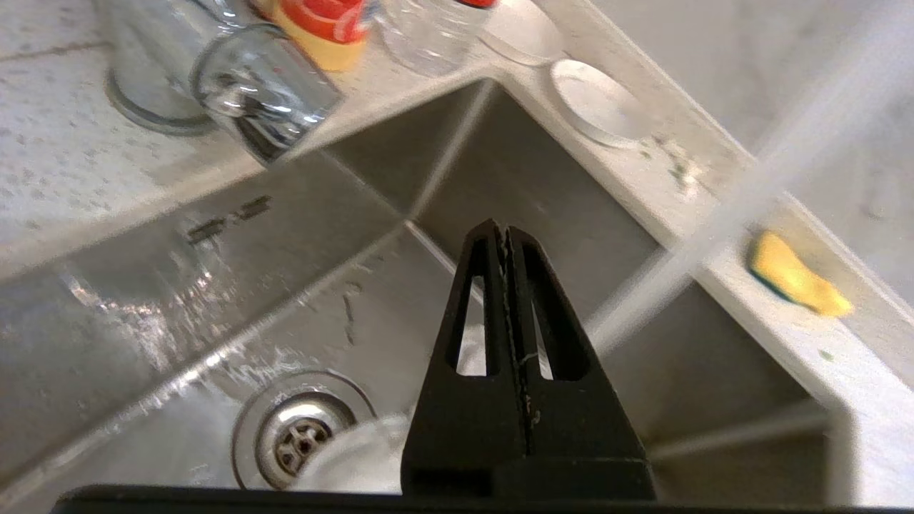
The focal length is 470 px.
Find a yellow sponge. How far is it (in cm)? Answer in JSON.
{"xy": [797, 274], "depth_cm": 41.3}
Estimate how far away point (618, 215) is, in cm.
41.4
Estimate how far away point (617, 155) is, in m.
0.408
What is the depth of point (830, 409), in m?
0.391
